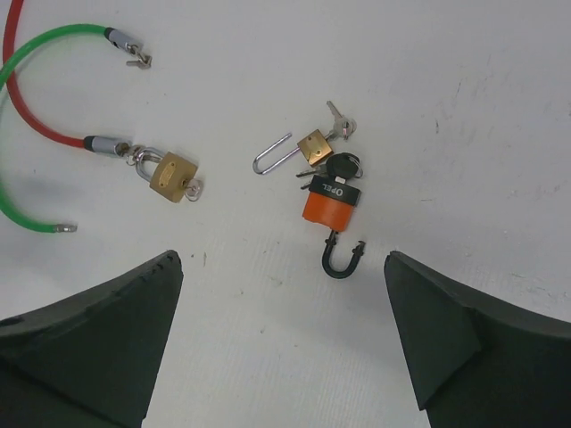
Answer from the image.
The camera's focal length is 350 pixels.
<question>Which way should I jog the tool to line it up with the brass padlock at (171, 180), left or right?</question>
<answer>Left</answer>
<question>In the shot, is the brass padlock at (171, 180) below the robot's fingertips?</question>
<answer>No</answer>
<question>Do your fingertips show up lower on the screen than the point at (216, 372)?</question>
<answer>No</answer>
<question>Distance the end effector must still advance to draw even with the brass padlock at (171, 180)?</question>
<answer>193 millimeters</answer>
